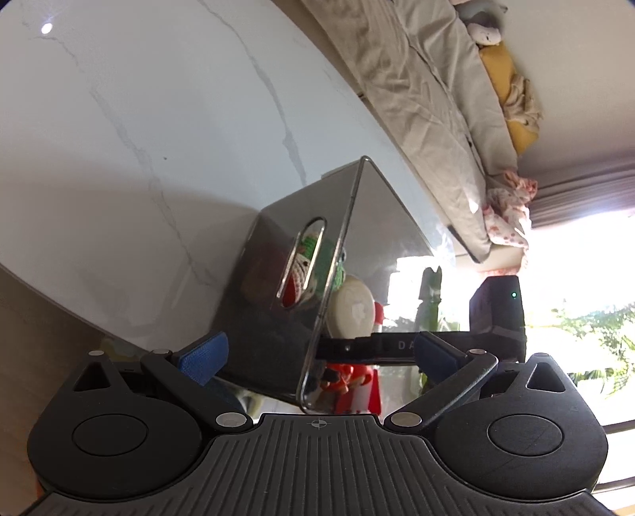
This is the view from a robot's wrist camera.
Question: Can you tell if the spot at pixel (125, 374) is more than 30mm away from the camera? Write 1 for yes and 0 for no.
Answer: 1

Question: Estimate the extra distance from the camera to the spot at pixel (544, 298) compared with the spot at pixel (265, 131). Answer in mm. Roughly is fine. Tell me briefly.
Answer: Something like 1826mm.

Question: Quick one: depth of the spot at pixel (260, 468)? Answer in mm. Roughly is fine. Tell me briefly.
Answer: Around 47mm.

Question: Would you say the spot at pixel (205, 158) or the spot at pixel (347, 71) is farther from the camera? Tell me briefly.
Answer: The spot at pixel (347, 71) is more distant.

